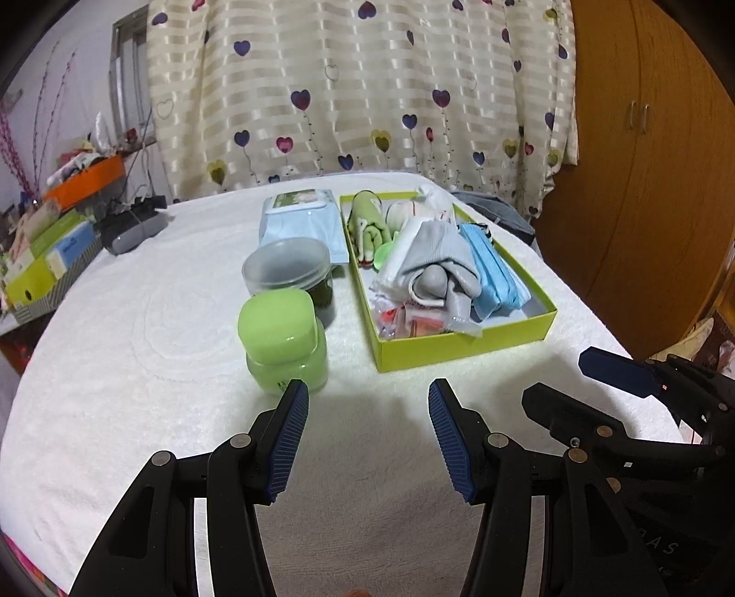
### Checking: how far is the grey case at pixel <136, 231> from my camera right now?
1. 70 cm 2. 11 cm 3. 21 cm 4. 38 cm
4

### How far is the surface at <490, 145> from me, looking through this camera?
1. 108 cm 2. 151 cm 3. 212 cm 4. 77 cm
4

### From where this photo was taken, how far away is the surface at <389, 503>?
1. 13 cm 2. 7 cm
1

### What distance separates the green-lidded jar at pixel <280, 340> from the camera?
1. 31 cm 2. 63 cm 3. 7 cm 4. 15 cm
4

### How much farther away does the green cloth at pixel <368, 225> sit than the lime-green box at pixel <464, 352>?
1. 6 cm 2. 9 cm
1

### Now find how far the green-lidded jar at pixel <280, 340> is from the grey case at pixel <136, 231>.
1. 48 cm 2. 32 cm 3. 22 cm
1

